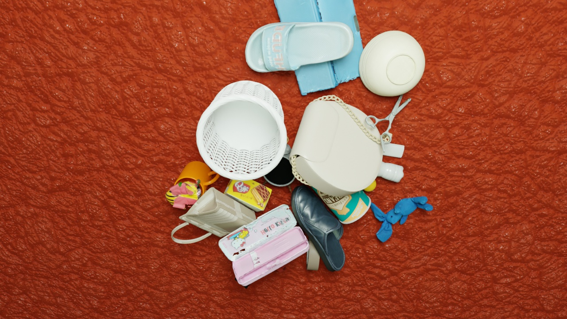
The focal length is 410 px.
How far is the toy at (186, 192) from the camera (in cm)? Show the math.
Opposite edges: (166, 199), (200, 181)
True span ≈ 9.3 cm
Span in pixels = √((200 − 166)² + (199 − 181)²) = 38 px
Depth = focal length × true span ÷ span in pixels = 410 × 9.3 ÷ 38 = 100.3 cm
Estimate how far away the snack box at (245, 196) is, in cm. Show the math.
Opposite edges: (228, 182), (267, 202)
True span ≈ 11.5 cm
Span in pixels = √((267 − 228)² + (202 − 182)²) = 44 px
Depth = focal length × true span ÷ span in pixels = 410 × 11.5 ÷ 44 = 107.2 cm
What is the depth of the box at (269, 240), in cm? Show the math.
Opposite edges: (233, 270), (302, 230)
True span ≈ 19.8 cm
Span in pixels = √((302 − 233)² + (270 − 230)²) = 80 px
Depth = focal length × true span ÷ span in pixels = 410 × 19.8 ÷ 80 = 101.5 cm
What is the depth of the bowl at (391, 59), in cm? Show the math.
Opposite edges: (358, 64), (425, 64)
True span ≈ 15.0 cm
Span in pixels = 425 − 358 = 67 px
Depth = focal length × true span ÷ span in pixels = 410 × 15.0 ÷ 67 = 91.8 cm
